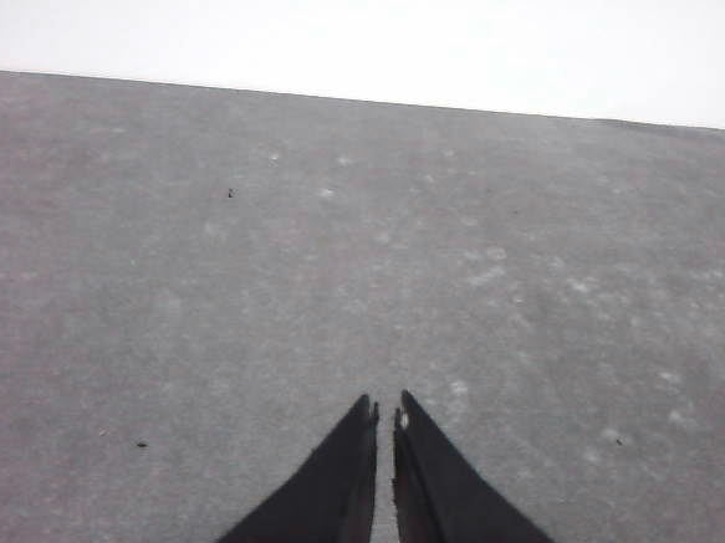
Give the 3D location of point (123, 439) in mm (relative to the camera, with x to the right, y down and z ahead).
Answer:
(-103, 73, 250)

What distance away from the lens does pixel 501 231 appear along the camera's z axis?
45.0cm

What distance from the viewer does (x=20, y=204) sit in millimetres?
410

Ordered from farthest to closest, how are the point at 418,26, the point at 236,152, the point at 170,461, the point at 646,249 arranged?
the point at 418,26
the point at 236,152
the point at 646,249
the point at 170,461

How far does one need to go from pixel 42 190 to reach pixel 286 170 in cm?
18.7

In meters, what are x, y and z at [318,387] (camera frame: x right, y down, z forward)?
(-0.022, 0.059, 0.286)

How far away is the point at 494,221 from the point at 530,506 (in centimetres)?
26.9

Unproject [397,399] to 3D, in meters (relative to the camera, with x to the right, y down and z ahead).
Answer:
(0.018, 0.065, 0.284)

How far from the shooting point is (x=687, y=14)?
2.139 feet

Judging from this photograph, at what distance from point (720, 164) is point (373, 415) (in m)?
0.684

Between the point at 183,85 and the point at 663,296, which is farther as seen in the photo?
the point at 183,85

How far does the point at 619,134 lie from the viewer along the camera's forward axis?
695 mm

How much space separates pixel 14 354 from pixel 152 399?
77 mm

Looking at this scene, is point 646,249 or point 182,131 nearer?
point 646,249

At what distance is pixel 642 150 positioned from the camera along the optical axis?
0.651 m

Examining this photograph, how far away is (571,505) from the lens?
0.241 meters

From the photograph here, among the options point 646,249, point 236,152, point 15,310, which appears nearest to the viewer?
point 15,310

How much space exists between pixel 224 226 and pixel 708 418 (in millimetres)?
325

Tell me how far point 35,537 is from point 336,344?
6.24 inches

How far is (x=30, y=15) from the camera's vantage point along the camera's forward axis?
0.625m

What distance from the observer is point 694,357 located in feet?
1.104

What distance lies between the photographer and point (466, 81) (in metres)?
0.688
